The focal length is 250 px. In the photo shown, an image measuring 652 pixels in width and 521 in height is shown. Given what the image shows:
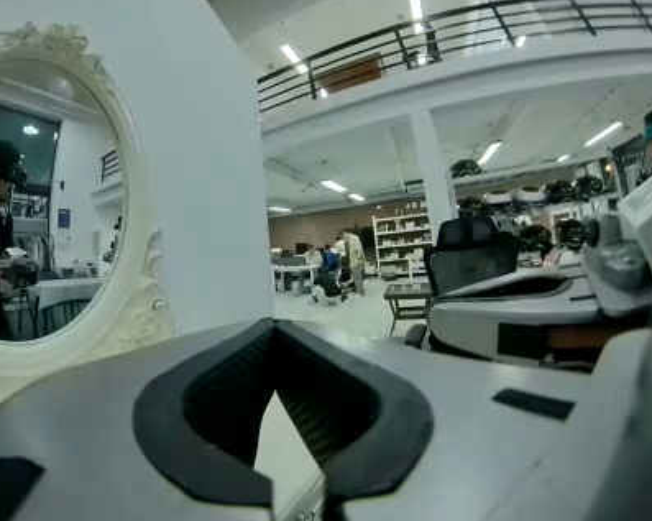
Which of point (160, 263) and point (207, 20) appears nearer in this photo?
point (160, 263)

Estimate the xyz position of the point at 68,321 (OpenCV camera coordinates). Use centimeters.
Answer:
(-47.8, 15.2, 32.7)

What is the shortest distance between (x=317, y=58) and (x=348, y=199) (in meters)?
3.53

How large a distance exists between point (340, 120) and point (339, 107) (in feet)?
0.52

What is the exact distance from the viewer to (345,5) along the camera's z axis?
3.05 m

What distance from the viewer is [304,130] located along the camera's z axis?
2.84m

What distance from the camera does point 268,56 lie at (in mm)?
3965

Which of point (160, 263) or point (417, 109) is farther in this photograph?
point (417, 109)

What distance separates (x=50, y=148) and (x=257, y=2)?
4831mm

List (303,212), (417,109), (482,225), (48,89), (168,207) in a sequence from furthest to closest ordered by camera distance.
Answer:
(303,212) > (417,109) > (482,225) > (168,207) > (48,89)

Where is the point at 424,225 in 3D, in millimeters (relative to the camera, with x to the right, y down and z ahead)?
(2561, -819, 6421)

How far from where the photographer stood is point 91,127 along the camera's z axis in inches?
12.90

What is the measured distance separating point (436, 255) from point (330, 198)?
4.43 m

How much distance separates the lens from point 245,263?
891 millimetres

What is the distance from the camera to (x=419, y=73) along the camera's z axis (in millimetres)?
2196

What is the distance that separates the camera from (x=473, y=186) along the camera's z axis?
2534mm

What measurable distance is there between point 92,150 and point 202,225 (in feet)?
1.21

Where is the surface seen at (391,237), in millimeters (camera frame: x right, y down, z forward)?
(1721, -568, 6593)

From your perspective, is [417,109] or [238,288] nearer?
[238,288]

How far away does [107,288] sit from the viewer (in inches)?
15.50

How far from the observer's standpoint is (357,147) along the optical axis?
3.45 m

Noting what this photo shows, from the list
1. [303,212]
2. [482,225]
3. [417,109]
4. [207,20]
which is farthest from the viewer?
[303,212]

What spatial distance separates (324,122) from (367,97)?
596mm
